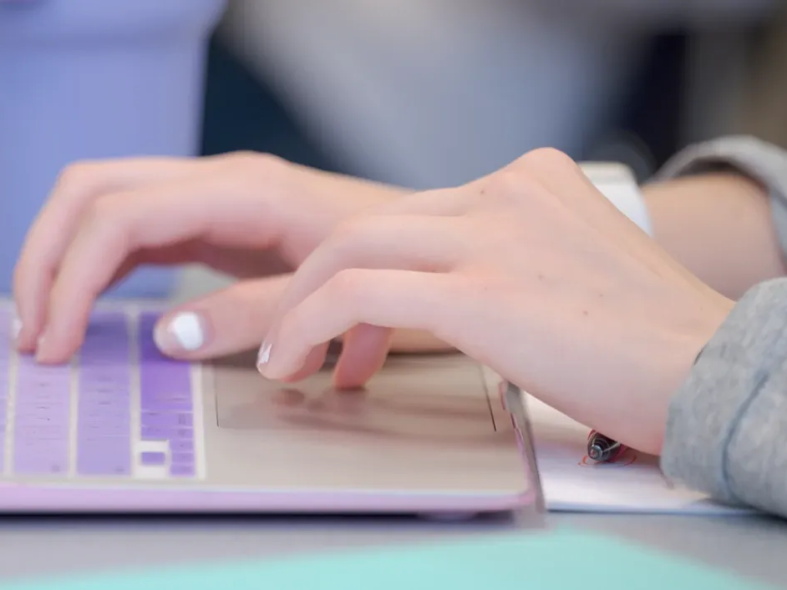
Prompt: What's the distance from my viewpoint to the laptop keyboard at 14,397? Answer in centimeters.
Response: 62.0 cm, roughly.

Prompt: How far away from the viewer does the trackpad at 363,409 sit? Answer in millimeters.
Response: 624 mm.

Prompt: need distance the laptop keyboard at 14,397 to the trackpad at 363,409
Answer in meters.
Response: Just about 0.105 m.

